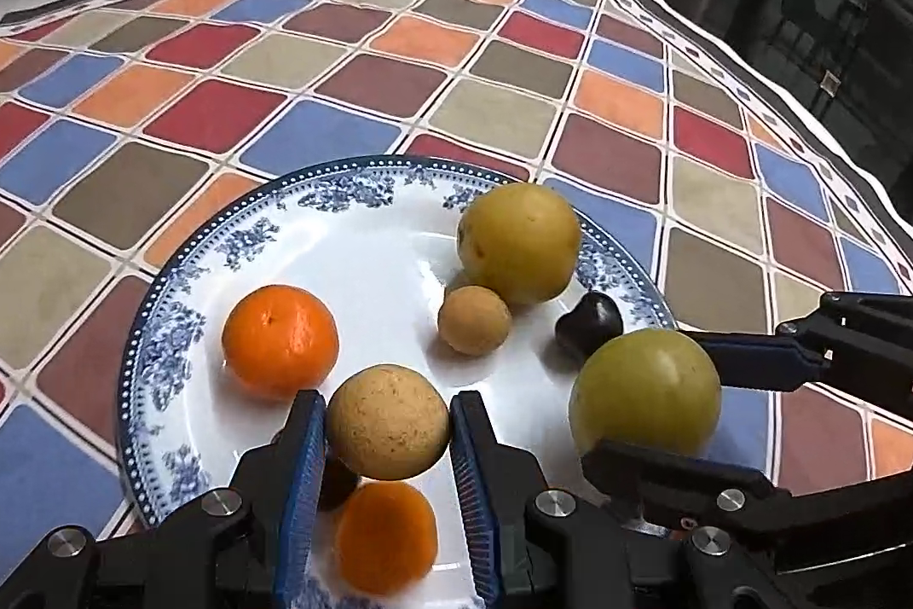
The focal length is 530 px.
Prompt: To grasp the small tan round fruit @ (x=385, y=418), what opening width is needed (centimeters)? Return JSON.
Response: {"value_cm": 3}

Prompt: gripper aperture needed for the large orange @ (x=281, y=345) (centimeters)? Return JSON.
Response: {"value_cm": 4}

Prompt: Where along the depth axis is the blue-and-white plate, counting from the camera (centimeters)? Return JSON.
Response: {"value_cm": 23}

Prompt: What's the distance from my viewpoint to the small tan round fruit @ (x=385, y=418) (centimeters)? Return JSON.
Response: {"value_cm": 11}

Prompt: Give the 3D distance separating the blue-and-white plate @ (x=361, y=234) and the small tan round fruit @ (x=385, y=418). Report lengths in centimeters. Return JSON.
Response: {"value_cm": 13}

